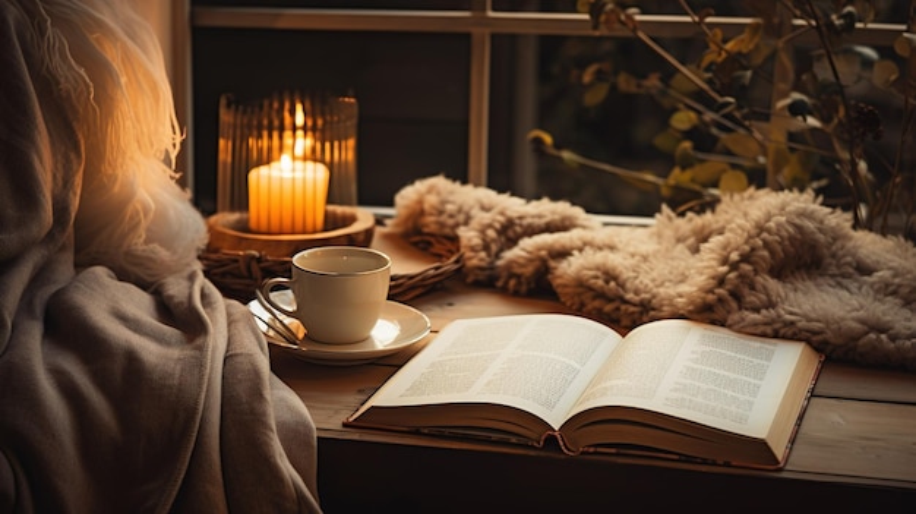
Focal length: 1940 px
The camera is separated from pixel (19, 79) by 4.4ft.
The camera is separated from the glass candle holder by 5.5ft.
In camera coordinates, the wicker tray has a depth of 5.2ft.
From the viewpoint of this photo, the white saucer is 4.7ft away.
The depth at the open book is 4.4ft.
The distance between the lens and pixel (183, 366) is 4.3ft.
